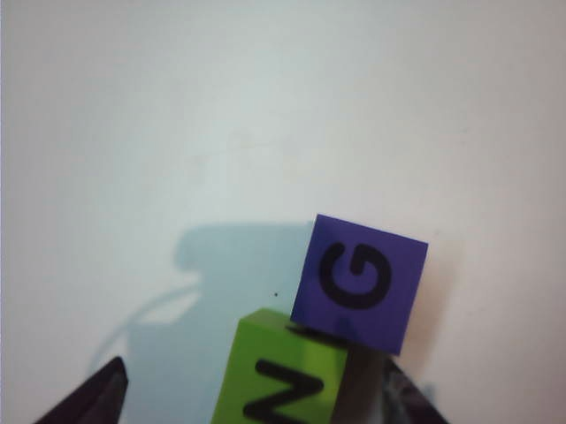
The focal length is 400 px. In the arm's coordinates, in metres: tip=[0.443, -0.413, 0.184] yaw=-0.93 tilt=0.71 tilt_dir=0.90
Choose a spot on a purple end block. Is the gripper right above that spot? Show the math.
Purple end block: pixel (363, 271)
Going straight down, the gripper lands at: (310, 333)
Offset right in the picture ≈ 0.023 m
Offset up in the picture ≈ 0.027 m
Picture right, in the arm's axes = (cos(yaw), sin(yaw)) = (cos(-0.93), sin(-0.93)) = (0.598, -0.802)
Picture up, in the arm's axes = (-sin(yaw), cos(yaw)) = (0.802, 0.598)
Move = offset right * picture right + offset up * picture up = 0.023 * (0.598, -0.802) + 0.027 * (0.802, 0.598) = (0.035, -0.002) m
New position = tip + move = (0.443, -0.413) + (0.035, -0.002) = (0.478, -0.415) m
Distance to move = sqrt(0.035^2 + (-0.002)^2) = 0.035 m
Lined up (within 0.02 m)? 0.035 >= 0.02, so no
